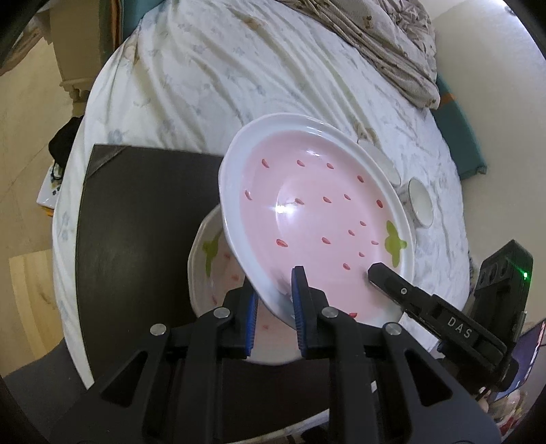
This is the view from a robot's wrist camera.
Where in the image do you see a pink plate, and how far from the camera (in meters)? <316, 205>, 0.162 m
